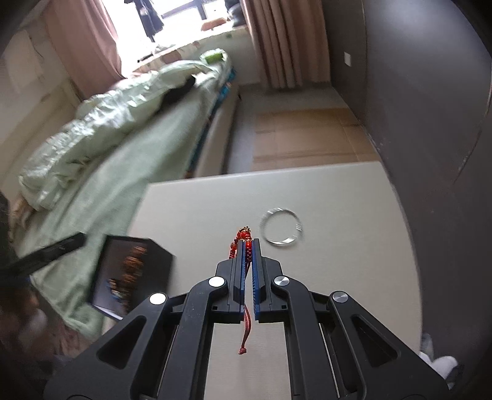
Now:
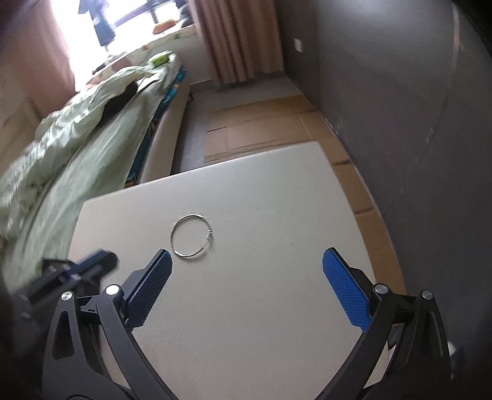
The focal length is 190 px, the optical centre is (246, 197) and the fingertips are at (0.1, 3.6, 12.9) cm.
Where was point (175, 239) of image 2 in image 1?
[265, 228]
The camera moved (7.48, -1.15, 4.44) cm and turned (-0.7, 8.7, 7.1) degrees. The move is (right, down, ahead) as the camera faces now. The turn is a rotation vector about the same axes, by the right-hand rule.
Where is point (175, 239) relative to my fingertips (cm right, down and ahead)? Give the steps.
Same point in image 1: (265, 228)
Lens distortion: too large to triangulate
Depth ≈ 20.3 cm
Right of the camera ≈ -8.2 cm
Down from the camera ≈ 4.8 cm
From the fingertips = (right, down, depth) - fingertips = (-8.2, 4.8, 20.3) - (0.1, 3.6, 12.9) = (-8.3, 1.2, 7.4) cm
Between the fingers? no
